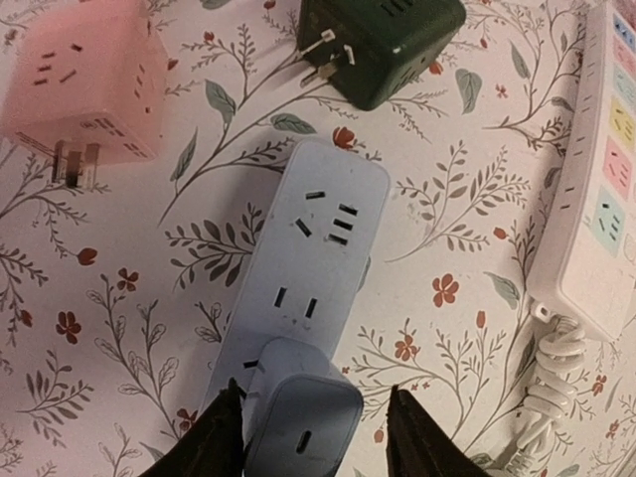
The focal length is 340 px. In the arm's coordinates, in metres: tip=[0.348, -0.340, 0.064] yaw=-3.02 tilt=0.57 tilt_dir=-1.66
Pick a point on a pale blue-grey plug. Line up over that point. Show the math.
Pale blue-grey plug: at (300, 417)
Where the gripper would land: (316, 405)
Error right in the picture ≈ -0.005 m
Error up in the picture ≈ 0.000 m
Picture right, in the arm's axes = (cos(yaw), sin(yaw)) = (cos(-3.02), sin(-3.02)) = (-0.993, -0.121)
Picture up, in the arm's axes = (-sin(yaw), cos(yaw)) = (0.121, -0.993)
Move = error right * picture right + error up * picture up = -0.005 * (-0.993, -0.121) + 0.000 * (0.121, -0.993) = (0.005, 0.001) m
Target = tip + move = (0.348, -0.340) + (0.005, 0.001) = (0.353, -0.339) m
Distance to move = sqrt(0.005^2 + 0.001^2) = 0.005 m
Lined up before the move (within 0.02 m)? 0.005 < 0.02, so yes
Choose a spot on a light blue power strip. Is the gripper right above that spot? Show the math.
Light blue power strip: at (315, 248)
Where the gripper would land: (316, 405)
Error right in the picture ≈ 0.004 m
Error up in the picture ≈ 0.050 m
Picture right, in the arm's axes = (cos(yaw), sin(yaw)) = (cos(-3.02), sin(-3.02)) = (-0.993, -0.121)
Picture up, in the arm's axes = (-sin(yaw), cos(yaw)) = (0.121, -0.993)
Move = error right * picture right + error up * picture up = 0.004 * (-0.993, -0.121) + 0.050 * (0.121, -0.993) = (0.002, -0.050) m
Target = tip + move = (0.348, -0.340) + (0.002, -0.050) = (0.350, -0.390) m
Distance to move = sqrt(0.002^2 + (-0.050)^2) = 0.050 m
Lined up (within 0.02 m)? 0.050 >= 0.02, so no
